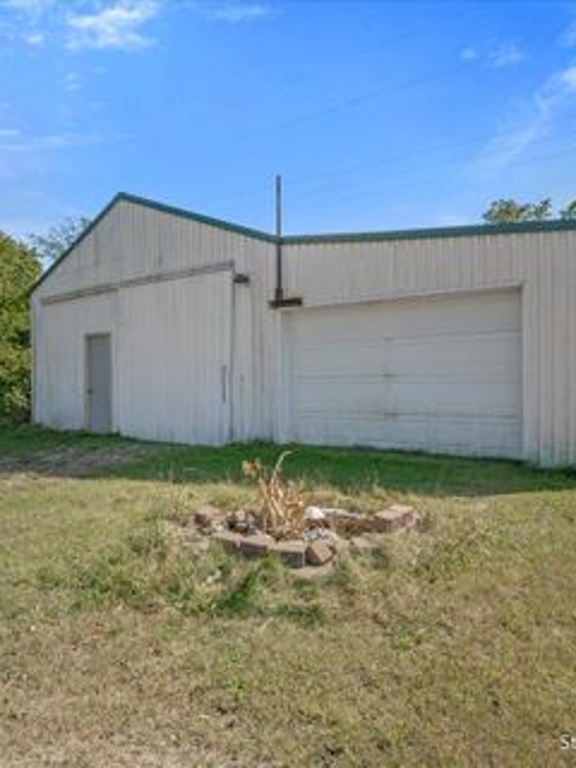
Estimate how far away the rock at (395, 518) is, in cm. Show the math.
Edges: (374, 522), (415, 512)
True span ≈ 30.8 cm
Apparent span = √((415 − 374)² + (522 − 512)²) = 42 px
Focal length ≈ 620 px
Distance = focal length × true span / apparent span = 620 × 30.8 / 42 = 454.7 cm
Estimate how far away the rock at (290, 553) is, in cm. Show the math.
Edges: (270, 550), (305, 550)
True span ≈ 21.4 cm
Apparent span = 305 − 270 = 35 px
Distance = focal length × true span / apparent span = 620 × 21.4 / 35 = 379.1 cm
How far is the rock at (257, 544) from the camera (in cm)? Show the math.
Edges: (240, 544), (275, 544)
True span ≈ 22.8 cm
Apparent span = 275 − 240 = 35 px
Distance = focal length × true span / apparent span = 620 × 22.8 / 35 = 403.9 cm
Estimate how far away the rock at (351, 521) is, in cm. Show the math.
Edges: (325, 519), (371, 527)
True span ≈ 34.2 cm
Apparent span = √((371 − 325)² + (527 − 519)²) = 47 px
Distance = focal length × true span / apparent span = 620 × 34.2 / 47 = 451.1 cm
